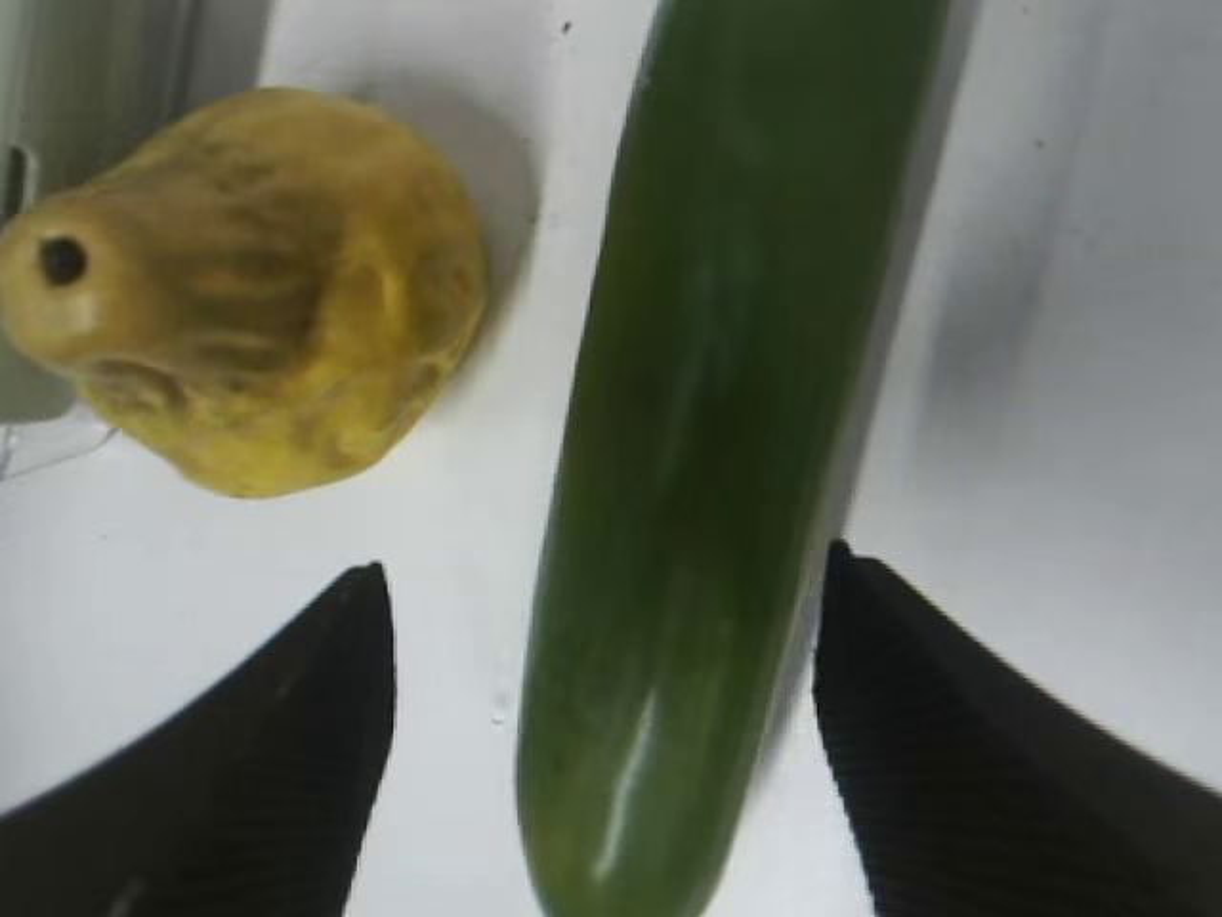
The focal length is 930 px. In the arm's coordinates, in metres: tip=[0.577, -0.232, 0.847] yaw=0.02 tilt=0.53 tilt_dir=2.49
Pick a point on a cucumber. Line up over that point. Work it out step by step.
Cucumber: at (736, 440)
Where the gripper would land: (649, 588)
Offset right in the image ~ 0.011 m
Offset up in the image ~ 0.022 m
Image right, in the arm's axes = (cos(yaw), sin(yaw)) = (cos(0.02), sin(0.02)) = (1.000, 0.020)
Image up, in the arm's axes = (-sin(yaw), cos(yaw)) = (-0.020, 1.000)
Move = offset right * image right + offset up * image up = 0.011 * (1.000, 0.020) + 0.022 * (-0.020, 1.000) = (0.011, 0.022) m
New position = tip + move = (0.577, -0.232) + (0.011, 0.022) = (0.588, -0.210) m
Distance to move = sqrt(0.011**2 + 0.022**2) = 0.025 m
Lined up before the move (within 0.02 m)? 0.025 >= 0.02, so no
